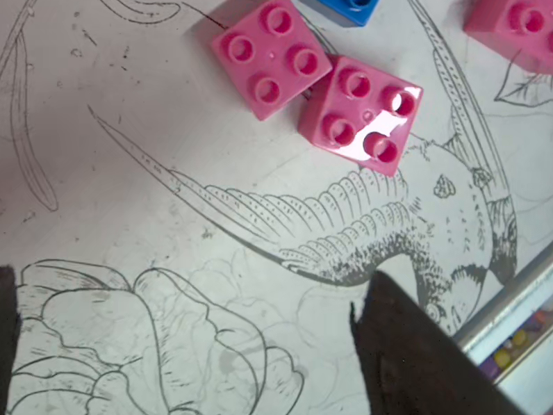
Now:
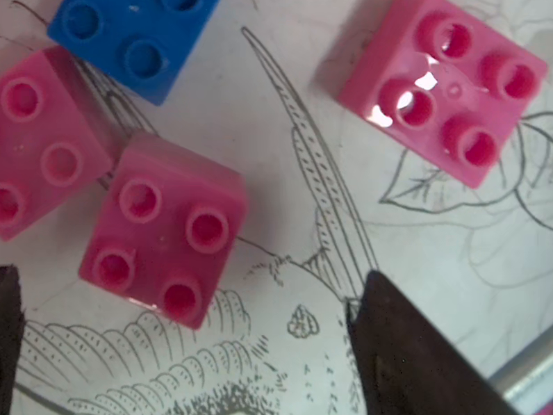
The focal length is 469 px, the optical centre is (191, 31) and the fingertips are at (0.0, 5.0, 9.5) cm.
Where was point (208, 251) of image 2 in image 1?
[403, 119]
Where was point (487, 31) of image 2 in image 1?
out of view
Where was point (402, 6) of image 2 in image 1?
out of view
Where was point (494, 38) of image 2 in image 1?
out of view
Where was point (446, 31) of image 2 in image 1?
out of view
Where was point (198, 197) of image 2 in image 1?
[392, 85]
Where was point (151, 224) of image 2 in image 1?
[366, 102]
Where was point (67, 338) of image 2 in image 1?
[278, 204]
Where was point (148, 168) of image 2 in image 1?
[360, 67]
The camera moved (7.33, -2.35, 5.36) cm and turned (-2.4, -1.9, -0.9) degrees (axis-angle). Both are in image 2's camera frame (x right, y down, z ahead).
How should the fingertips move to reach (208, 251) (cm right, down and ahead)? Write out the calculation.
Match in image 1: (403, 119)
Lens distortion: small
With the camera's turn undone = (403, 119) rotated by (2.4, 1.9, 0.9) degrees = (419, 103)
Parallax in x = 419 − 208 = 211 px
Pixels from centre = 419 − 191 = 228 px
Depth = (focal length × move right − pixels from centre × move ahead) ÷ parallax = (469 × 7.33 − 228 × 5.36) ÷ 211 = (3437.77 − 1222.08) ÷ 211 = 2215.69 ÷ 211 = 10.5 cm
Right of the camera ≈ 0.4 cm
Down from the camera ≈ 4.6 cm
From the fingertips = (right, down, depth) − fingertips = (0.4, 4.6, 10.5) − (0.0, 5.0, 9.5) = (0.4, -0.4, 1.0) cm
Between the fingers? maybe
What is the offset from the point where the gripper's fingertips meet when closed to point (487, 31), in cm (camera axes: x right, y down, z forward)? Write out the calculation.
Match in image 1: out of view, so can't triangulate
Estimated depth ≈ 10.6 cm
Right of the camera = (x − centre x) × depth ÷ focal length = (487 − 191) × 10.6 ÷ 469 = 6.7 cm
Down from the camera = (y − centre y) × depth ÷ focal length = (31 − 31) × 10.6 ÷ 469 = 0.0 cm
From the fingertips = (right, down, depth) − fingertips = (6.7, 0.0, 10.6) − (0.0, 5.0, 9.5) = (6.7, -5.0, 1.1) cm
Between the fingers? no
